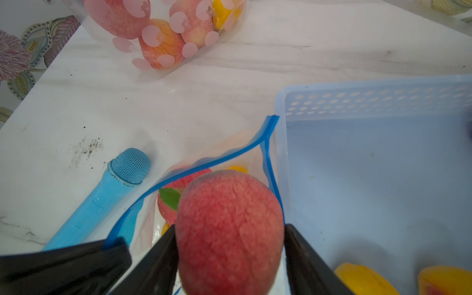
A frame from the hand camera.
- Current distance from fingertips to the blue microphone located at (112, 188)? I need it in millimeters.
- Looks like 191 millimetres.
- How far is the blue basket located at (370, 178) from where the fingertips are? I need it in millimeters.
- 222 millimetres, roughly.
